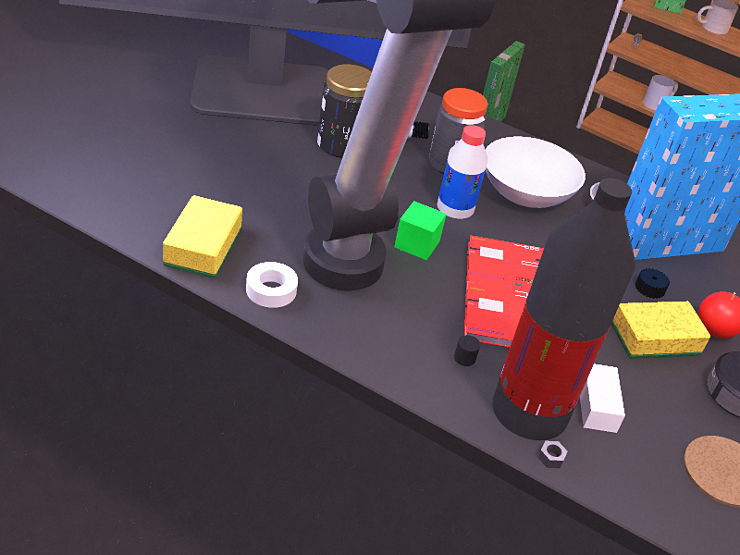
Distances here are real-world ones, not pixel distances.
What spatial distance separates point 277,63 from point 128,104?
0.778 feet

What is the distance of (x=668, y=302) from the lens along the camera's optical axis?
3.870 feet

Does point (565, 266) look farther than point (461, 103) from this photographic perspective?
No

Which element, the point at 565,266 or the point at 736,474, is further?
the point at 736,474

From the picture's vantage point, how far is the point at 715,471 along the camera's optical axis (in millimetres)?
1024

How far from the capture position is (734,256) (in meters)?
1.335

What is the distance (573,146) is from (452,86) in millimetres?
469

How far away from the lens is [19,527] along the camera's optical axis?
170.8 centimetres

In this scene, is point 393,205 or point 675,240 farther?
point 675,240

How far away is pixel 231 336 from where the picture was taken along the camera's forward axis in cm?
214.3

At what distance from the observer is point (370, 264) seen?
1.156 metres

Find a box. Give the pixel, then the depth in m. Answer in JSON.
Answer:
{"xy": [602, 400], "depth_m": 1.043}

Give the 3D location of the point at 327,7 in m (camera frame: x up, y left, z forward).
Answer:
(0.402, 0.063, 1.395)

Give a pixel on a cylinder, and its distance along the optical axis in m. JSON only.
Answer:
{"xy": [467, 351], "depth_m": 1.080}

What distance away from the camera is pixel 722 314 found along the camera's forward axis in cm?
116.1

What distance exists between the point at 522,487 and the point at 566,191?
519 millimetres

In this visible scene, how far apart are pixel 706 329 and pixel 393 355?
0.391m

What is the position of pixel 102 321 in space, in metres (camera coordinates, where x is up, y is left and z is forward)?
(-0.099, 0.606, 2.121)

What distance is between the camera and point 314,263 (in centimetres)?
115.3
